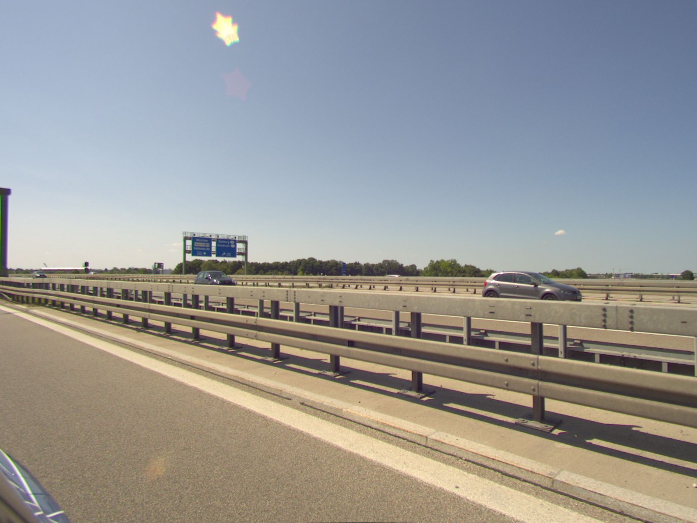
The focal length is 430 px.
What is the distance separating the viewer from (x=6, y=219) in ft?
105

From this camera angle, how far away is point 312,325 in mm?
8885

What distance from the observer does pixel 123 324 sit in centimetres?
1131

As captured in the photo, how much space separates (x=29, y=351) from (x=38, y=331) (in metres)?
3.49

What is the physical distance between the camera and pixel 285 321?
956cm

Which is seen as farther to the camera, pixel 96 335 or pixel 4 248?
pixel 4 248

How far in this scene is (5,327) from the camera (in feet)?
40.4

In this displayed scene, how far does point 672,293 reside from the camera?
17.2 m

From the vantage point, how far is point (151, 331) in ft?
33.1

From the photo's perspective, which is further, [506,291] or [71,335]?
[506,291]

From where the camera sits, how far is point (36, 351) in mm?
8319

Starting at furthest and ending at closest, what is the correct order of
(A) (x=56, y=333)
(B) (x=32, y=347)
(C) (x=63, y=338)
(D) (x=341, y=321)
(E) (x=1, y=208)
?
(E) (x=1, y=208) → (A) (x=56, y=333) → (C) (x=63, y=338) → (B) (x=32, y=347) → (D) (x=341, y=321)

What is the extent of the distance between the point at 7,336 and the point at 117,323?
7.60 feet

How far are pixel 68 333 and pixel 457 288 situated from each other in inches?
578

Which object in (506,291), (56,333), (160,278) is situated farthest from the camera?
(160,278)

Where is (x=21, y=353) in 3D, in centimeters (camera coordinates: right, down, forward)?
(-593, 162, 815)

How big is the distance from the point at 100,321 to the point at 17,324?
2.53 meters

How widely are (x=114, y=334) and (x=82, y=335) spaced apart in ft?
3.02

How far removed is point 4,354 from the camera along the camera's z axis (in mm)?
8079

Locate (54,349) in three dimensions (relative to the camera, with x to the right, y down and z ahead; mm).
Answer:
(-5565, 1627, 8471)

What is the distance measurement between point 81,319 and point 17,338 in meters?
3.06

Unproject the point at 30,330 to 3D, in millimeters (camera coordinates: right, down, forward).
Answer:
(-8057, 1697, 11368)

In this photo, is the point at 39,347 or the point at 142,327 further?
the point at 142,327
